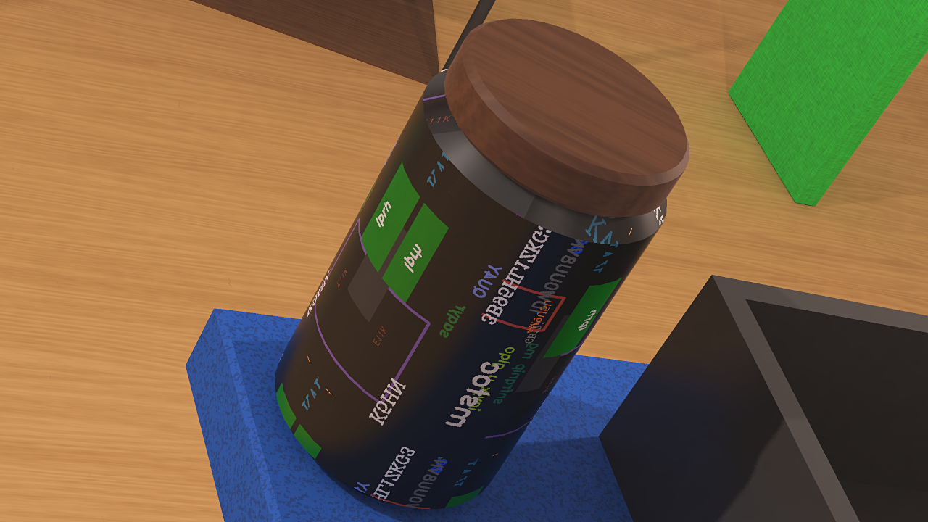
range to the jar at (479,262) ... 48.2 cm
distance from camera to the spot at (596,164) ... 46.7 cm
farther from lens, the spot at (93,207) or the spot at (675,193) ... The spot at (675,193)
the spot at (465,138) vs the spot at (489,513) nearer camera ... The spot at (465,138)
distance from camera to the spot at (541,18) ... 284.2 cm
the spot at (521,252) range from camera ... 47.7 cm
